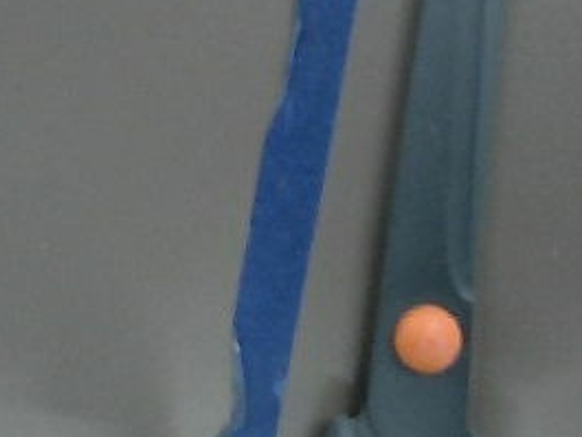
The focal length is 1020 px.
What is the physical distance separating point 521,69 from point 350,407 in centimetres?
5.8

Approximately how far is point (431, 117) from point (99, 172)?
50mm

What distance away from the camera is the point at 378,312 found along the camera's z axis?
157mm

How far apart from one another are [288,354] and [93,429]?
0.107ft

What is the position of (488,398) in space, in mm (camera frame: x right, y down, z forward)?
(31, 28, 162)

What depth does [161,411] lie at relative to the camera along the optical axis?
0.522 feet

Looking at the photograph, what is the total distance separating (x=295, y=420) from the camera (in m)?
0.161

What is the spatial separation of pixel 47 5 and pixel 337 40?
43 mm

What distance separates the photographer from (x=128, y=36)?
0.148 metres

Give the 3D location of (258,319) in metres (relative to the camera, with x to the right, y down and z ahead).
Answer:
(-0.005, 0.016, 0.158)

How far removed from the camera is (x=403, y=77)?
15.2 centimetres

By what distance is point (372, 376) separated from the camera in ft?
0.514

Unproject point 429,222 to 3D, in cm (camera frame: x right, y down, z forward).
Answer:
(2.1, 0.1, 15.3)

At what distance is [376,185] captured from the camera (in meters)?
0.155

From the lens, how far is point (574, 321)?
6.37 inches

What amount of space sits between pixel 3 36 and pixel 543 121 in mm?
81

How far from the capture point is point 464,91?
5.91 inches

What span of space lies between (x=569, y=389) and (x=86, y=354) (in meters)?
0.076
